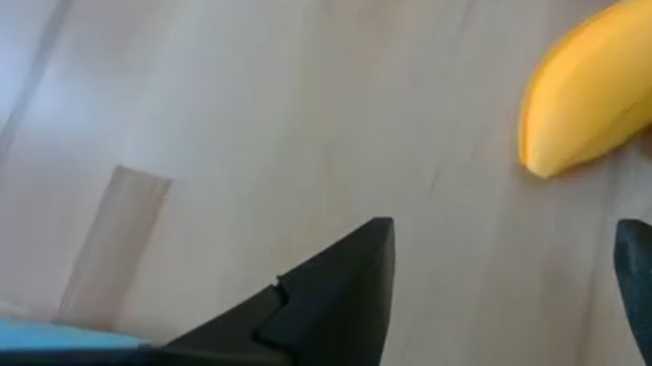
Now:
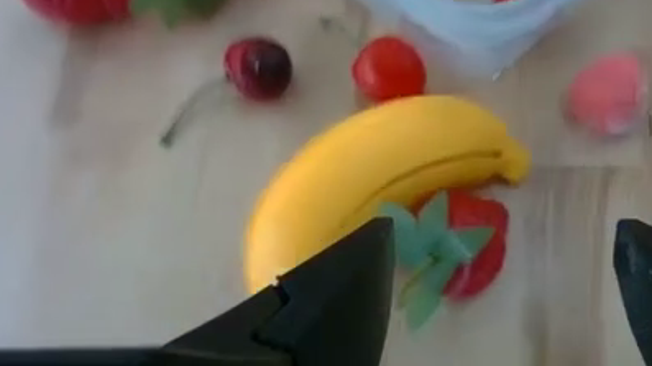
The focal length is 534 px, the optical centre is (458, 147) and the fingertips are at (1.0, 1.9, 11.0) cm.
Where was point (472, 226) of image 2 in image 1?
out of view
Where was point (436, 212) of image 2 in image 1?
out of view
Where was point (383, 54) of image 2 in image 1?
out of view
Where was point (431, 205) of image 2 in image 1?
out of view
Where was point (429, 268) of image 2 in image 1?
out of view
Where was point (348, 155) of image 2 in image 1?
out of view
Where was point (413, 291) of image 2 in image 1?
out of view
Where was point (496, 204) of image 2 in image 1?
out of view
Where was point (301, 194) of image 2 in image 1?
[597, 61]
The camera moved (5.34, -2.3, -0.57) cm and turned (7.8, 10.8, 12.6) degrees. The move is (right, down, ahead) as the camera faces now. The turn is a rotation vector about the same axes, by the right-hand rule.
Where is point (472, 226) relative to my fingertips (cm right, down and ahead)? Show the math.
In image 1: out of view, so can't triangulate
Depth by eye ≈ 15.2 cm
Right of the camera = (x - centre x) * depth / focal length = (472 - 458) * 15.2 / 534 = 0.4 cm
Down from the camera = (y - centre y) * depth / focal length = (226 - 147) * 15.2 / 534 = 2.2 cm
From the fingertips = (right, down, depth) - fingertips = (0.4, 2.2, 15.2) - (1.0, 1.9, 11.0) = (-0.6, 0.3, 4.2) cm
If I closed now, would that point be between the fingertips? no
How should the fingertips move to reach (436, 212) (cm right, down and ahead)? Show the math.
In image 1: out of view, so can't triangulate
Depth by eye ≈ 15.3 cm
Right of the camera = (x - centre x) * depth / focal length = (436 - 458) * 15.3 / 534 = -0.6 cm
Down from the camera = (y - centre y) * depth / focal length = (212 - 147) * 15.3 / 534 = 1.9 cm
From the fingertips = (right, down, depth) - fingertips = (-0.6, 1.9, 15.3) - (1.0, 1.9, 11.0) = (-1.6, 0.0, 4.3) cm
If I closed now, would that point be between the fingertips? no
